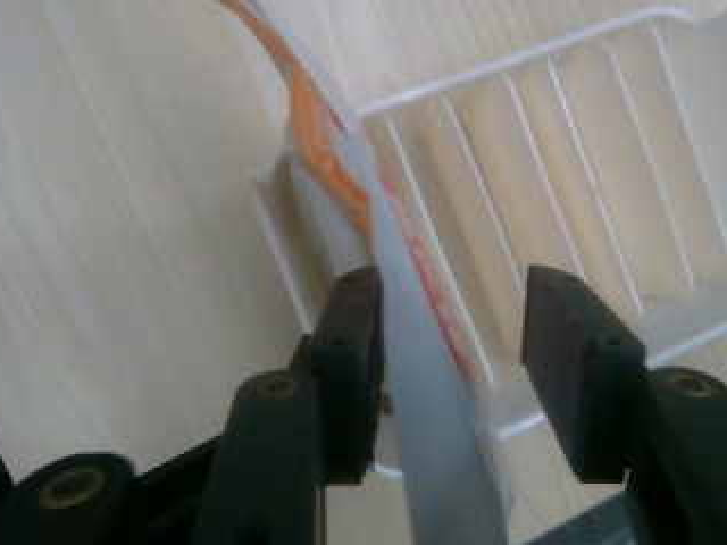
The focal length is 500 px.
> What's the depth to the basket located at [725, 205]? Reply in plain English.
Close to 229 mm.
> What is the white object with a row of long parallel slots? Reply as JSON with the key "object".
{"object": "basket"}
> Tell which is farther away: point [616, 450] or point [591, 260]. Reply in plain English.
Looks like point [591, 260].
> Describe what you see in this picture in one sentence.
Two dark gripper fingers are on either side of a thin whitish packet with orange and red markings, above a white slotted basket on a pale wood-grain surface.
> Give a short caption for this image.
Gripper with a thin packet over a white basket
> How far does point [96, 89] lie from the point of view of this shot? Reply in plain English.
The camera is 261 mm from point [96, 89].
